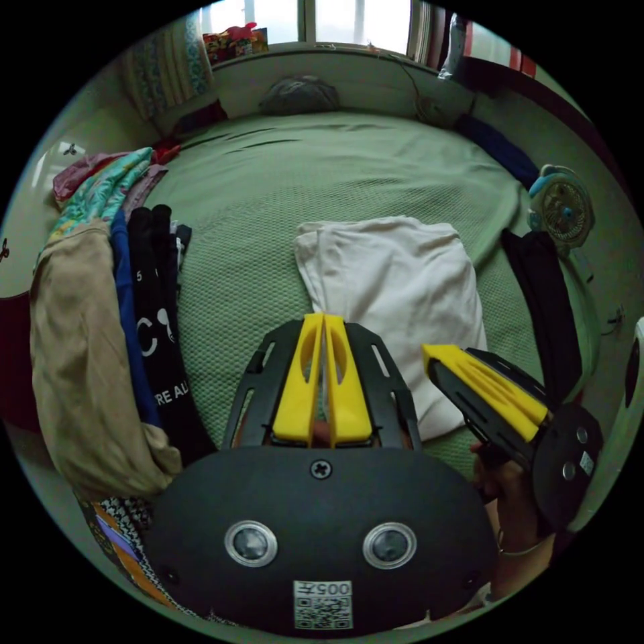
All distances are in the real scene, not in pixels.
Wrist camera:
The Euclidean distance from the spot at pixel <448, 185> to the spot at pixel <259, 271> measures 49.4 cm.
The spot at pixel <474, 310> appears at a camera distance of 22.1 cm.
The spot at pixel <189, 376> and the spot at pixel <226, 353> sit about 6.7 cm from each other.
